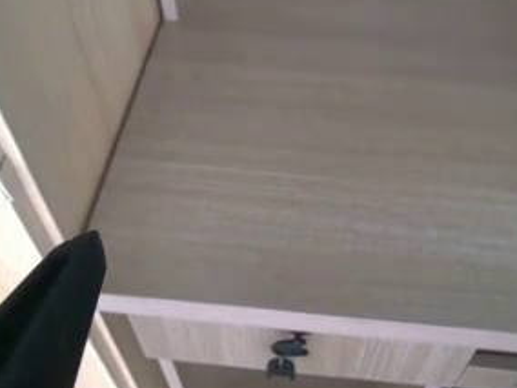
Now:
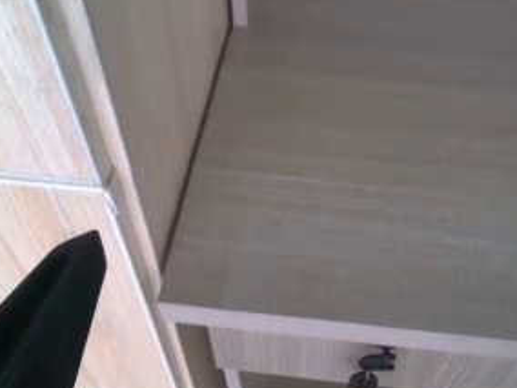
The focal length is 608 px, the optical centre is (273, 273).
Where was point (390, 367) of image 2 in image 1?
[303, 352]
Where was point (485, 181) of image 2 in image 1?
[402, 168]
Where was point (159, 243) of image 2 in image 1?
[70, 231]
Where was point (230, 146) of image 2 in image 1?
[152, 137]
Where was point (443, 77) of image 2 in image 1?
[369, 68]
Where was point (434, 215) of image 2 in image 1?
[348, 203]
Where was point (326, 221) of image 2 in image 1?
[242, 209]
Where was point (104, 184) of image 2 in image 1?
out of view
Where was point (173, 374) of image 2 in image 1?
[106, 364]
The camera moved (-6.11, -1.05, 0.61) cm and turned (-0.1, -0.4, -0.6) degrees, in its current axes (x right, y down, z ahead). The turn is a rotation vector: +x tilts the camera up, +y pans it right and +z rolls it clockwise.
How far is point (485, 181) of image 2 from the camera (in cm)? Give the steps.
Match in image 1: (402, 168)
Lens distortion: small
Without the rotation = (402, 168) rotated by (0.1, 0.4, 0.6) degrees = (408, 168)
Parallax in x = 408 − 485 = -77 px
Pixels from centre = 408 − 273 = 135 px
Depth = (focal length × move right − pixels from centre × move ahead) ÷ parallax = (608 × (-6.11) − 135 × 0.61) ÷ (-77) = (-3714.88 − 82.35) ÷ (-77) = -3797.23 ÷ (-77) = 49.3 cm
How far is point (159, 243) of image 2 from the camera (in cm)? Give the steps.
Match in image 1: (70, 231)
Lens distortion: small
Without the rotation = (70, 231) rotated by (0.1, 0.4, 0.6) degrees = (75, 228)
Parallax in x = 75 − 159 = -84 px
Pixels from centre = 75 − 273 = -198 px
Depth = (focal length × move right − pixels from centre × move ahead) ÷ parallax = (608 × (-6.11) − (-198) × 0.61) ÷ (-84) = (-3714.88 − (-120.78)) ÷ (-84) = -3594.1 ÷ (-84) = 42.8 cm
